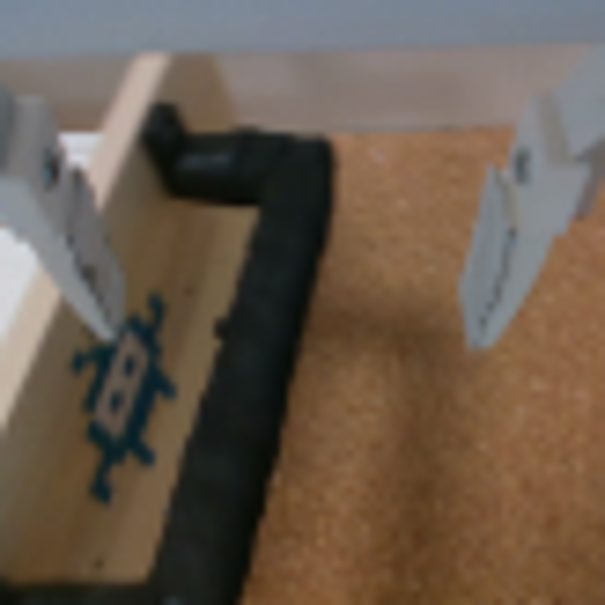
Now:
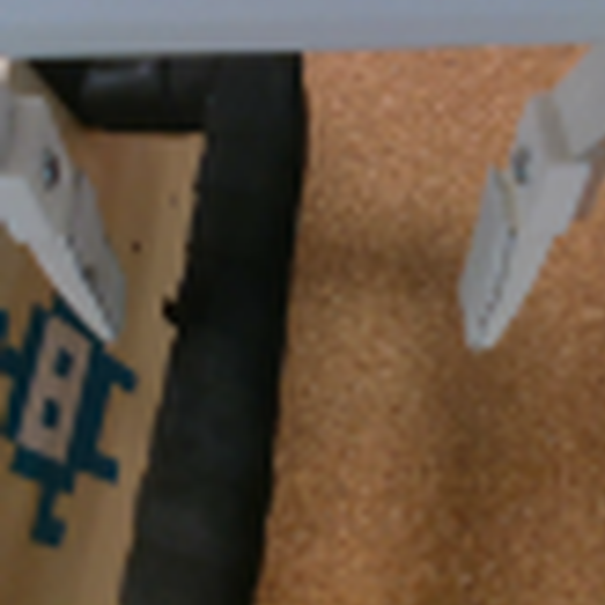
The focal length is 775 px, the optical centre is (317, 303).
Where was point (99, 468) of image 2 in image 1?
[141, 452]
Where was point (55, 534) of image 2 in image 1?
[107, 494]
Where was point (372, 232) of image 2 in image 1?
[373, 305]
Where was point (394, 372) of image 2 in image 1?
[378, 417]
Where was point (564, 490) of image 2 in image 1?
[502, 522]
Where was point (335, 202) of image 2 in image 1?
[346, 279]
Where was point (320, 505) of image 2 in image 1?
[307, 517]
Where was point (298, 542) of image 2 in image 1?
[286, 545]
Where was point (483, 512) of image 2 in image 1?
[436, 534]
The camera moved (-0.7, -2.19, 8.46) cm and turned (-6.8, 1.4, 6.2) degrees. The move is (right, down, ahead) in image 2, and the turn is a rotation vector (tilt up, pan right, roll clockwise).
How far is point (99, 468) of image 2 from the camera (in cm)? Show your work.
Same point in image 1: (141, 452)
Lens distortion: small
With the camera's turn undone = (141, 452) rotated by (6.8, -1.4, -6.2) degrees = (136, 378)
Shift in y = 378 - 468 = -90 px
Pixels from centre = 378 - 303 = 75 px
Depth = (focal length * move down - pixels from centre * move ahead) / shift = (775 * (-2.19) - 75 * 8.46) / (-90) = (-1697.25 - 634.5) / (-90) = -2331.75 / (-90) = 25.9 cm
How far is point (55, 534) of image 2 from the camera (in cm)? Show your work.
Same point in image 1: (107, 494)
Lens distortion: small
With the camera's turn undone = (107, 494) rotated by (6.8, -1.4, -6.2) degrees = (108, 422)
Shift in y = 422 - 534 = -112 px
Pixels from centre = 422 - 303 = 119 px
Depth = (focal length * move down - pixels from centre * move ahead) / shift = (775 * (-2.19) - 119 * 8.46) / (-112) = (-1697.25 - 1006.74) / (-112) = -2703.99 / (-112) = 24.1 cm
